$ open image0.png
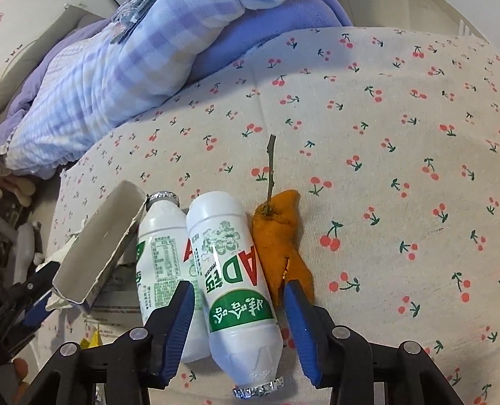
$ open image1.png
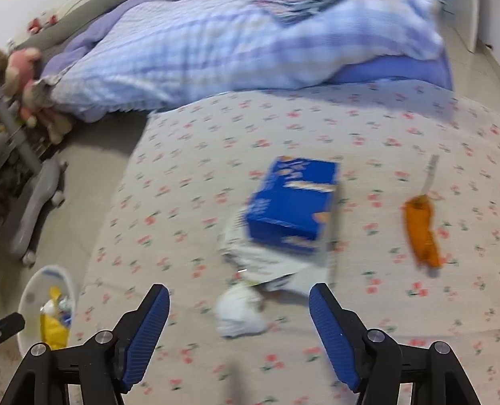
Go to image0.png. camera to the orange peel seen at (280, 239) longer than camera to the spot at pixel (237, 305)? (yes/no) yes
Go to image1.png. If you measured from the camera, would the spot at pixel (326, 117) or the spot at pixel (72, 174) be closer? the spot at pixel (326, 117)
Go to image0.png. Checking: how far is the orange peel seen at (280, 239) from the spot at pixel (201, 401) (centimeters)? Around 11.7 cm.
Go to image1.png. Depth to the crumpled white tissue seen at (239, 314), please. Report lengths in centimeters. Around 16.6 cm.
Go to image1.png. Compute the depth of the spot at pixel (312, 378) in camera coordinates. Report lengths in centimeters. Looks like 14.2 cm.
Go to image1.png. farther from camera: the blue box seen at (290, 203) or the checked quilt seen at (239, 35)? That's the checked quilt.
